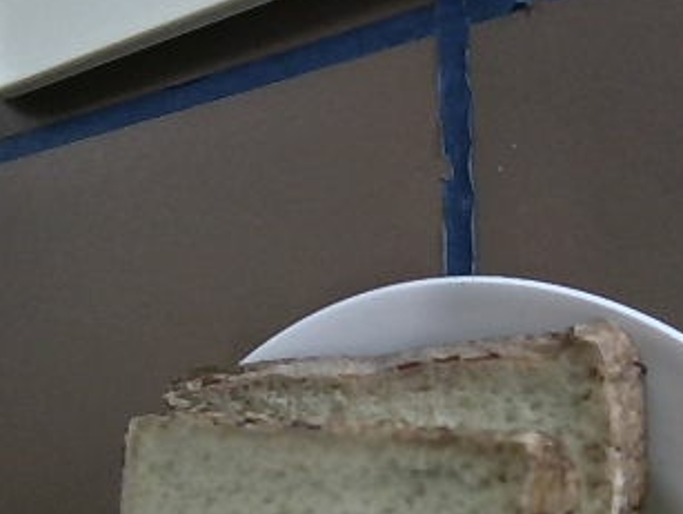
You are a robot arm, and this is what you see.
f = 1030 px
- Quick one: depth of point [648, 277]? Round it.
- 9 inches, roughly.
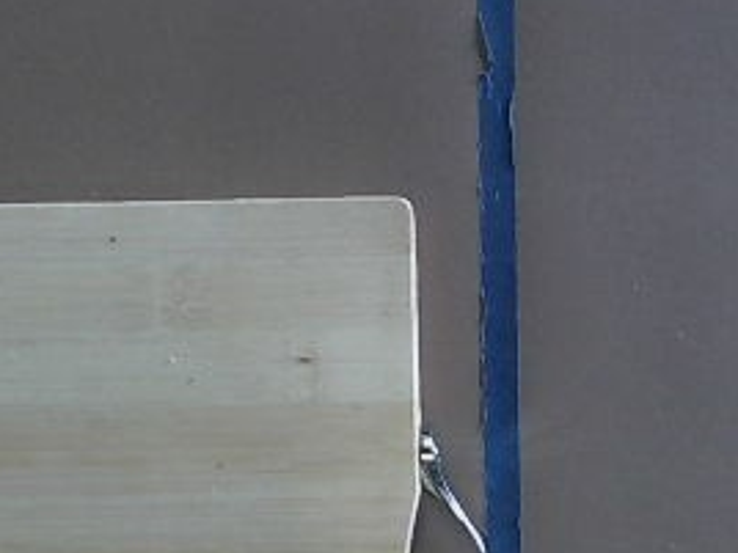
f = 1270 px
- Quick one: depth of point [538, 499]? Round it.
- 14 inches, roughly.
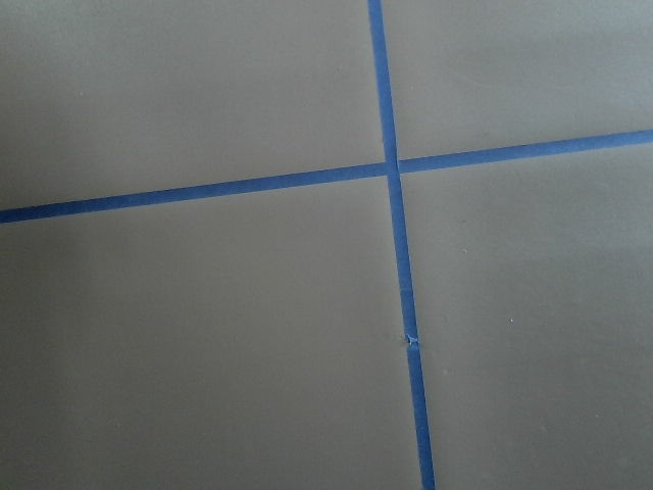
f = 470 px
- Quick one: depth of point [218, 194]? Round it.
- 14 inches, roughly.
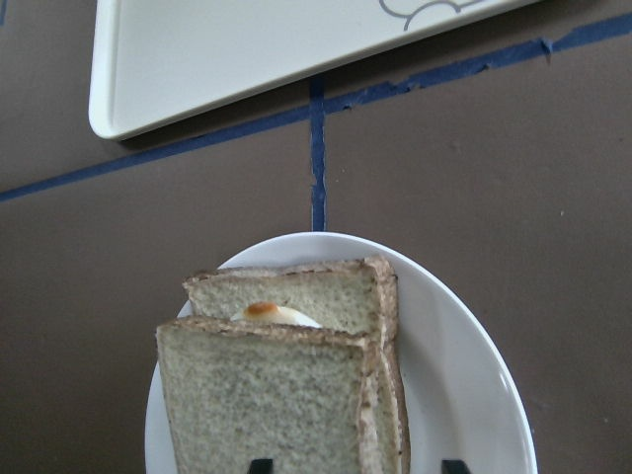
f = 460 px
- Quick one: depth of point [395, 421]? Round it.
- 7 inches, roughly.
